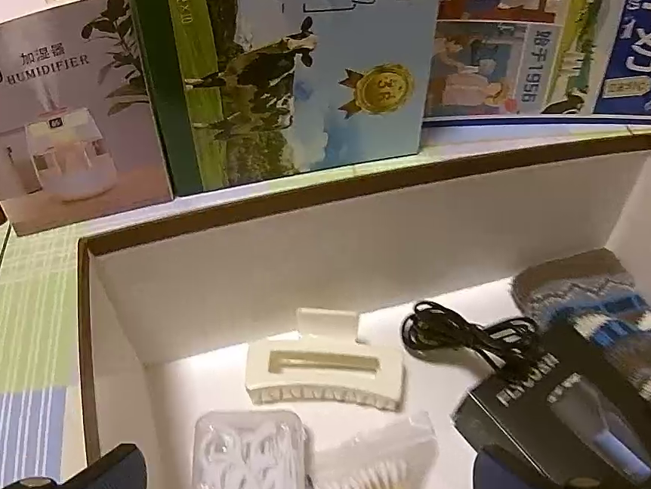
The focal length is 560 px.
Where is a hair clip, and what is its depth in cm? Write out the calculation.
Position in the image: (325, 369)
Opposite edges: (247, 354), (404, 362)
Size in the image = √((404 - 247)² + (362 - 354)²) = 157 px
Actual size ≈ 8.7 cm
Depth = focal length × actual size / size in the image = 560 × 8.7 / 157 = 31.0 cm
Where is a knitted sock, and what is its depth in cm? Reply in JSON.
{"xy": [605, 327], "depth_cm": 30.0}
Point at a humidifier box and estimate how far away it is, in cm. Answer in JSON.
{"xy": [53, 108], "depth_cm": 32.8}
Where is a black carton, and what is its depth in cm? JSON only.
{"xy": [567, 433], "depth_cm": 25.9}
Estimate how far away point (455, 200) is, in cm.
29.0
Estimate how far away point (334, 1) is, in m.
0.32
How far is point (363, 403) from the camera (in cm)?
32.0
